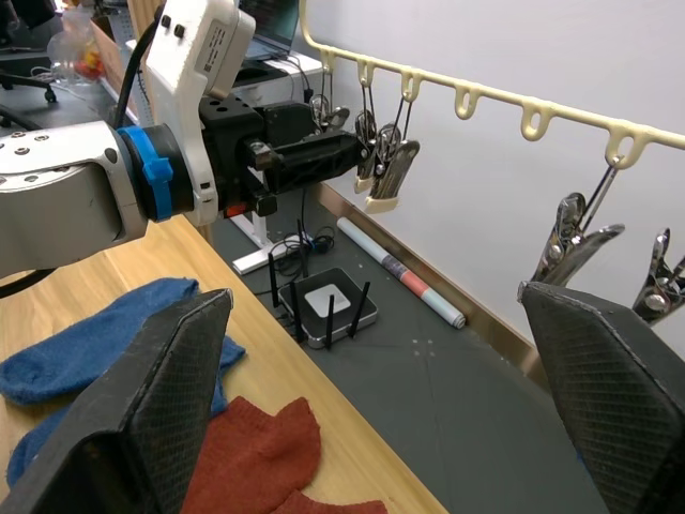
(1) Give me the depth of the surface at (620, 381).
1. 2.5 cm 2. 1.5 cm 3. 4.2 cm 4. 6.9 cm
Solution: 4
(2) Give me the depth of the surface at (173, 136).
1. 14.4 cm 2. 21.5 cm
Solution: 2
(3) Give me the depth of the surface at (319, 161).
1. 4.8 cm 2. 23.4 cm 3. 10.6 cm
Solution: 2
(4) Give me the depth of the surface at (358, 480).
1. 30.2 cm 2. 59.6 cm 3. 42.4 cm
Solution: 1
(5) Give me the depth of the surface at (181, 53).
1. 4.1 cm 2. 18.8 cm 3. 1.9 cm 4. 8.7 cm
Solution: 2
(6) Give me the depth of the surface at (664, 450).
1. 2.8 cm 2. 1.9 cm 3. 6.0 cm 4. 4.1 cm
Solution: 3
